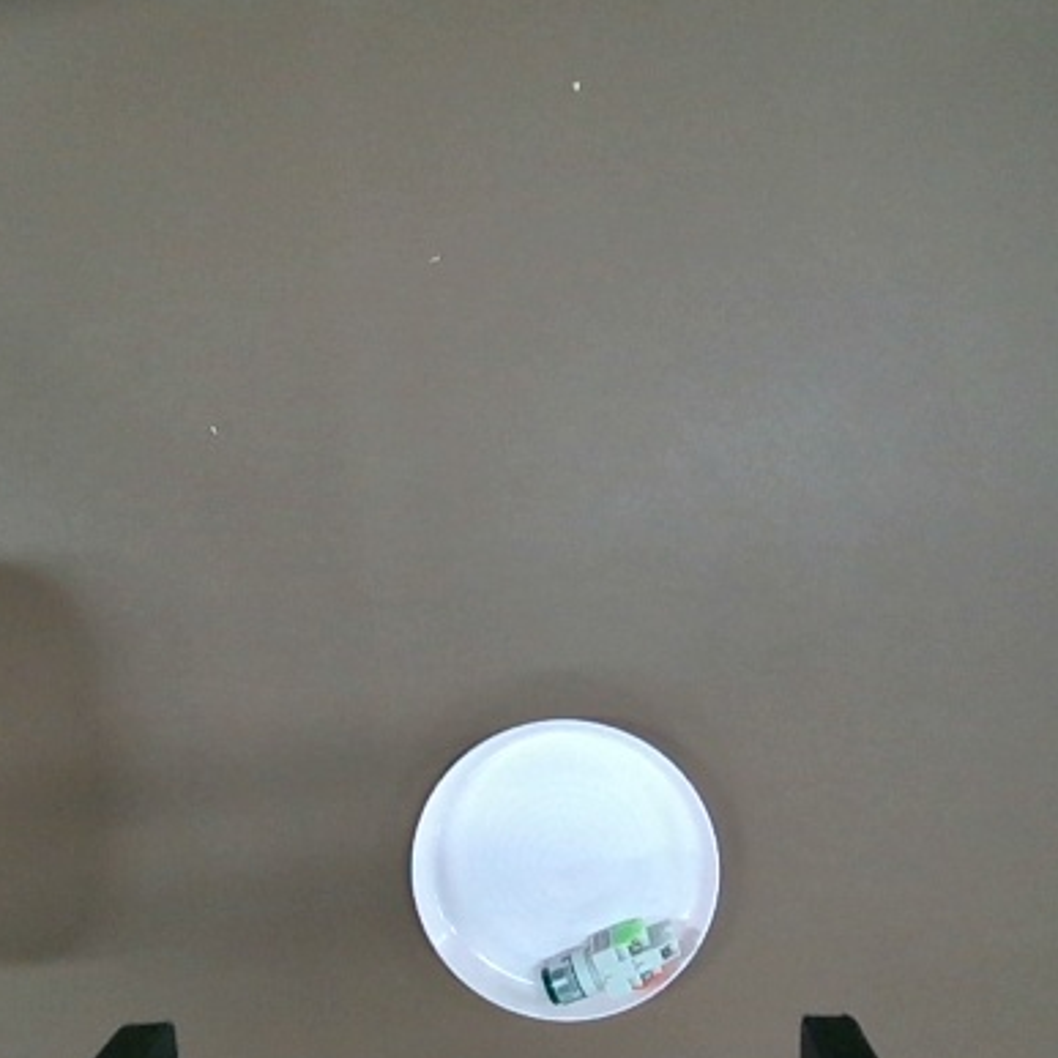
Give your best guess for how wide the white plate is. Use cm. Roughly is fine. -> 18 cm
